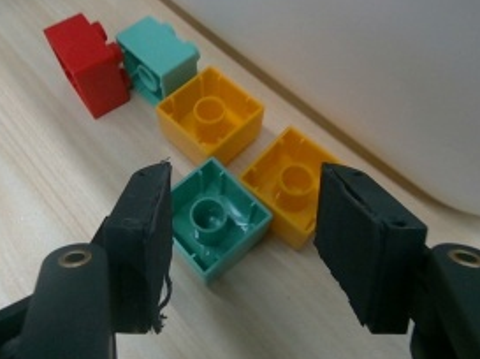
Query: To slide the yellow-orange block at pixel (211, 115) toward the red plastic block at pixel (90, 57), which way should I push it, right or left, from the camera's view?
Result: left
Query: If this photo were flipped left to right, which half would the red plastic block at pixel (90, 57) appear in, right or left?
Result: right
